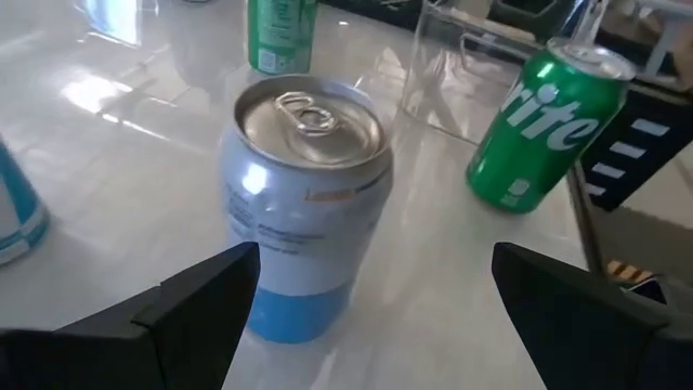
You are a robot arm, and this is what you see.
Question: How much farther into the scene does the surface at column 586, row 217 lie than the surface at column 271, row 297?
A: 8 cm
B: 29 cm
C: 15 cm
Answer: C

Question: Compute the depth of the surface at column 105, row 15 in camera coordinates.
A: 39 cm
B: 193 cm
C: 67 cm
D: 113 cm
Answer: A

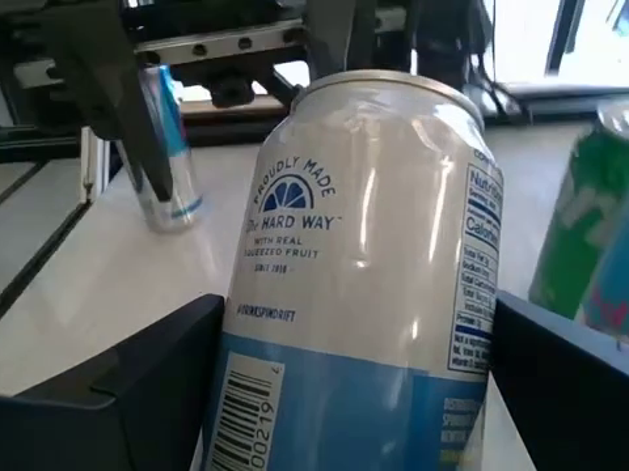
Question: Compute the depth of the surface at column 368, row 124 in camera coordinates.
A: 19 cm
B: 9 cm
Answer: B

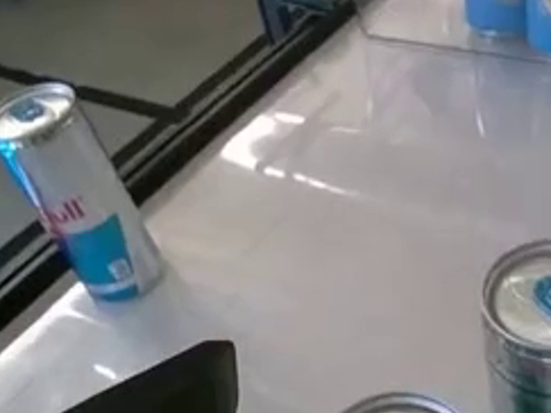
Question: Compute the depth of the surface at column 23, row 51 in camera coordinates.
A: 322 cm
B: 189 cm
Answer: A

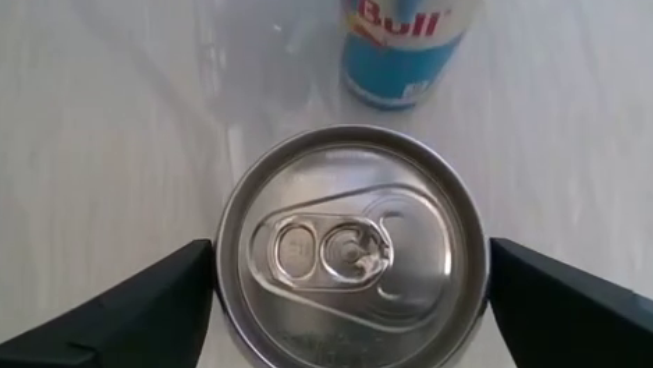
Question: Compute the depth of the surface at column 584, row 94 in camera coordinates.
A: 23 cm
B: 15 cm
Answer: A

